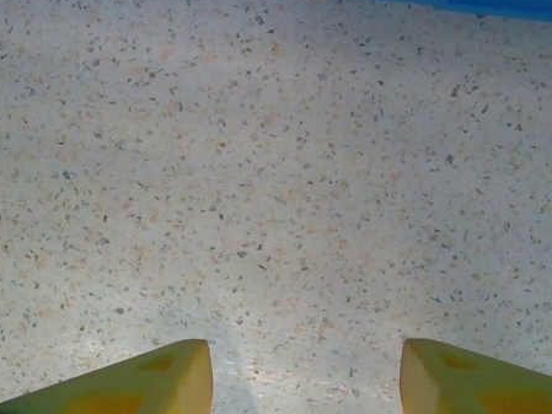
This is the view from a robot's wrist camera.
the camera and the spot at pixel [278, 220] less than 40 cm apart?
yes
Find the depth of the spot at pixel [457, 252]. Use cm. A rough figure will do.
23 cm
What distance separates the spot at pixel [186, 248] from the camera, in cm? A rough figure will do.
24 cm
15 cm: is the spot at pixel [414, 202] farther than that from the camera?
yes
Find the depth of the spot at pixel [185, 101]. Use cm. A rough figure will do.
23 cm
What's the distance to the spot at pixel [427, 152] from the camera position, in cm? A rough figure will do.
22 cm
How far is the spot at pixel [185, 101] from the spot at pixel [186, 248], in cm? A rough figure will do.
7 cm
